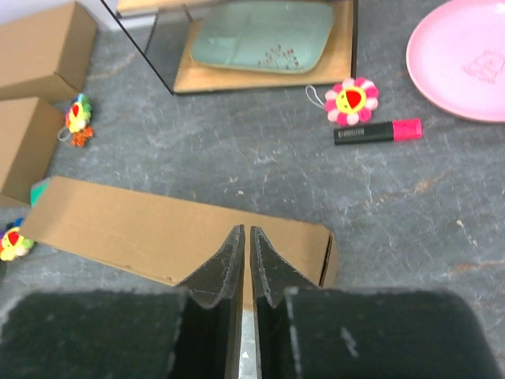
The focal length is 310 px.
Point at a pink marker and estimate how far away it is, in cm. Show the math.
Pixel: (402, 129)
Opposite edges: (333, 137), (421, 128)
Span in pixels = sqrt((421 - 333)**2 + (137 - 128)**2) = 88 px
True span ~ 10.6 cm
Distance = focal length * true span / span in pixels = 310 * 10.6 / 88 = 37.3 cm
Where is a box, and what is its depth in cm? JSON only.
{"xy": [46, 46], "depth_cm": 58.2}
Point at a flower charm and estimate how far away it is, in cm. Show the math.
Pixel: (351, 102)
Opposite edges: (326, 101), (377, 101)
Span in pixels = 377 - 326 = 51 px
True span ~ 6.7 cm
Distance = focal length * true span / span in pixels = 310 * 6.7 / 51 = 40.7 cm
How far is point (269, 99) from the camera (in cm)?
47.3
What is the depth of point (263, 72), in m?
0.475
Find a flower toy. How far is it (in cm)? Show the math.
Pixel: (77, 118)
Opposite edges: (72, 145), (88, 100)
Span in pixels = sqrt((88 - 72)**2 + (145 - 100)**2) = 48 px
True span ~ 8.7 cm
Distance = focal length * true span / span in pixels = 310 * 8.7 / 48 = 56.2 cm
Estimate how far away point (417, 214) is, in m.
0.359
